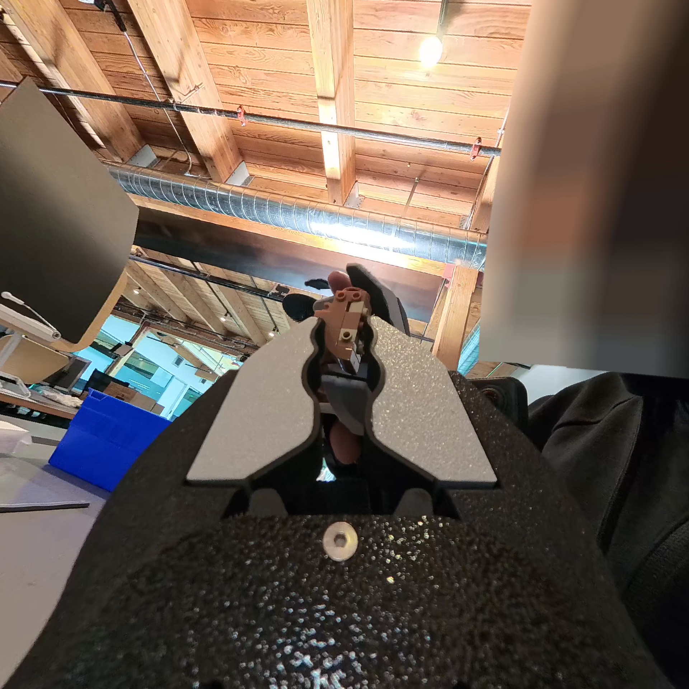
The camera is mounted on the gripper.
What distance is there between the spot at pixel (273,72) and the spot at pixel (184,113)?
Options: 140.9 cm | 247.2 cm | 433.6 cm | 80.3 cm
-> 80.3 cm
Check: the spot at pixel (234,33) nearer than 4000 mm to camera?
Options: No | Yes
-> Yes
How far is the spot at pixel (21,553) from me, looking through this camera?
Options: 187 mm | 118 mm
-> 187 mm
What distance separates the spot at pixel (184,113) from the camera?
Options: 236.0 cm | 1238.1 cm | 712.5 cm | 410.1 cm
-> 236.0 cm
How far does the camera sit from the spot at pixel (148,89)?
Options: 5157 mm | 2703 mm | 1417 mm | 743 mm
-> 2703 mm
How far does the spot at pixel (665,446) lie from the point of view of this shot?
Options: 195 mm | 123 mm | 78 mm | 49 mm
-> 195 mm
